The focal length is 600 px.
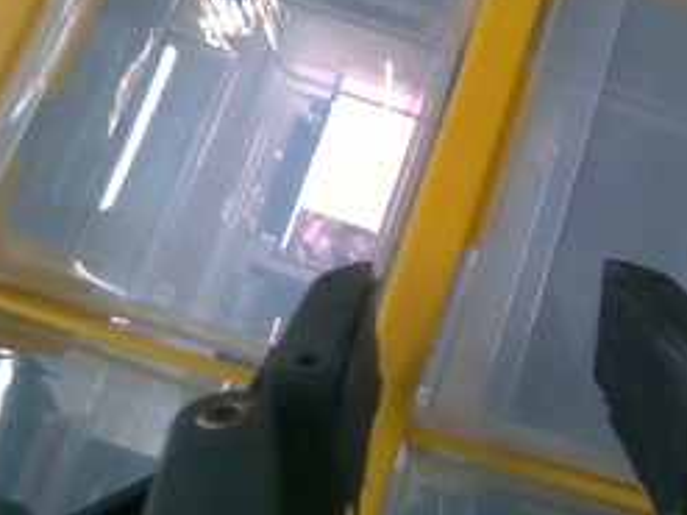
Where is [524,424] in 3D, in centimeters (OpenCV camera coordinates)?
(3.5, 3.3, 11.4)

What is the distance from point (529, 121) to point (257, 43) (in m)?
0.064

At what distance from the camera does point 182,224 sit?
0.458 ft

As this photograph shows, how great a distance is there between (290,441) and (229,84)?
97 millimetres

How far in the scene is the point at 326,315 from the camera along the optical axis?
0.085m

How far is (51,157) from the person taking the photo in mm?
134

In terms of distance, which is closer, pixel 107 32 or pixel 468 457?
pixel 468 457

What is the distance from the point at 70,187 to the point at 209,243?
0.030 m

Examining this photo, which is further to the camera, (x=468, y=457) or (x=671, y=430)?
(x=468, y=457)

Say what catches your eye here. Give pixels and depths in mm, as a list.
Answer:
- yellow divider (435,232): 120 mm

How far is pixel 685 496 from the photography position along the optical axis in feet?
0.224

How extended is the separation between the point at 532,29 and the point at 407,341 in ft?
0.239

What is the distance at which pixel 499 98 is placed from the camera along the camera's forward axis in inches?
4.86

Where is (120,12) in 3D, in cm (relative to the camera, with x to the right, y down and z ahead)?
(-4.9, -5.5, 14.3)

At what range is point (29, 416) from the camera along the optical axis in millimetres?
124

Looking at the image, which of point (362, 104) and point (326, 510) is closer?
point (326, 510)

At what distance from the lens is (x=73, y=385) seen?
4.88 inches

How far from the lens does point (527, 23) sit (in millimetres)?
125
